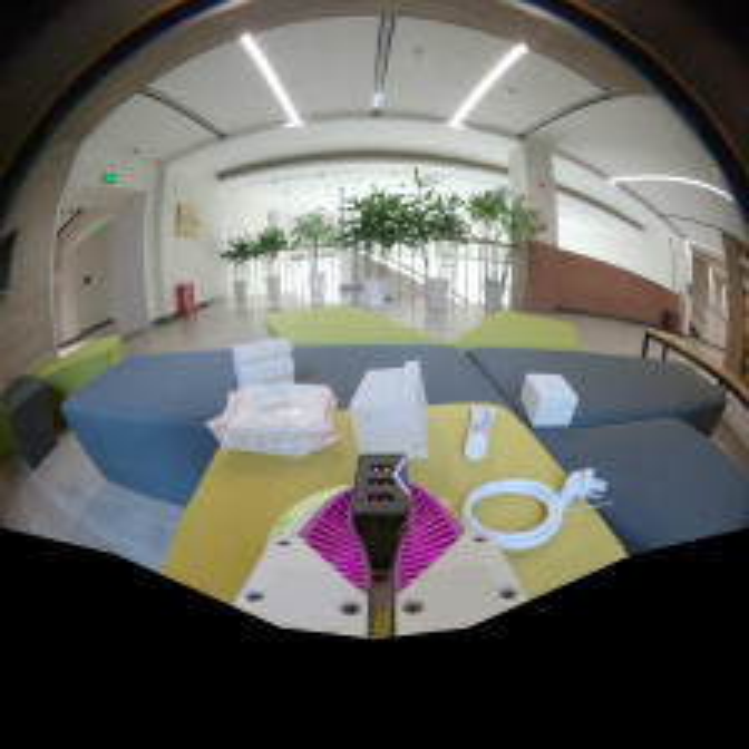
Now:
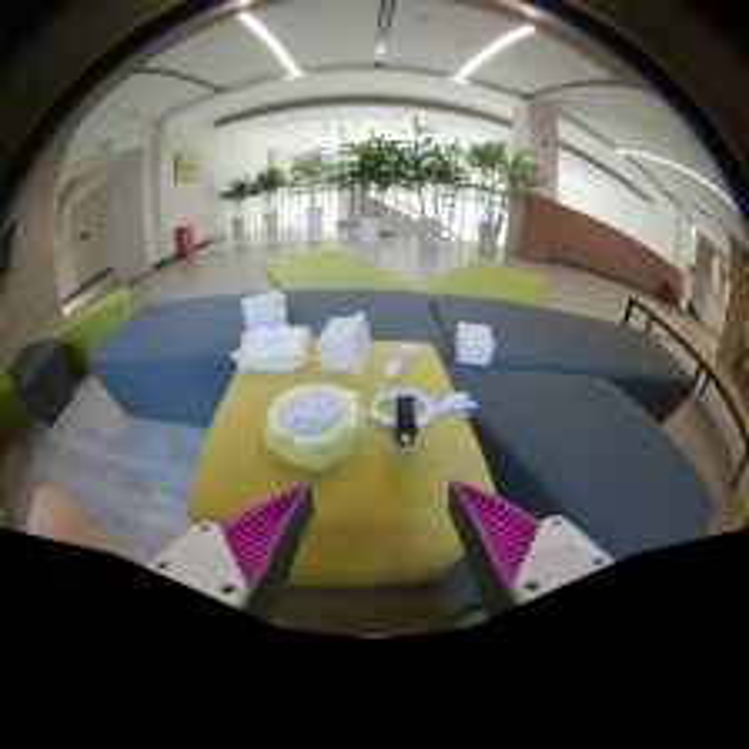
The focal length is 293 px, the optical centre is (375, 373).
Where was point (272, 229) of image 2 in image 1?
[275, 293]
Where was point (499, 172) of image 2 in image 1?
[501, 222]
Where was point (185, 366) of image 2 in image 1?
[160, 433]
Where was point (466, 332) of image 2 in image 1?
[541, 385]
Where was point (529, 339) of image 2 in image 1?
[595, 387]
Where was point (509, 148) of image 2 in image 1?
[509, 195]
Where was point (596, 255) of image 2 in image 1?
[601, 298]
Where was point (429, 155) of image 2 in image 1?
[432, 208]
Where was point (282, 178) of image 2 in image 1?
[284, 239]
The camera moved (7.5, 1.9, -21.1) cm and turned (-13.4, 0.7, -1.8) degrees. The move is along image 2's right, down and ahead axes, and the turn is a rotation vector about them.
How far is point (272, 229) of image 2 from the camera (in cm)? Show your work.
In image 1: (275, 293)
Lens distortion: too large to triangulate
Depth by eye ≈ 506.2 cm
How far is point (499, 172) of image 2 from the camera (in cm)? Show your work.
In image 1: (501, 222)
Lens distortion: too large to triangulate
Depth by eye ≈ 323.7 cm
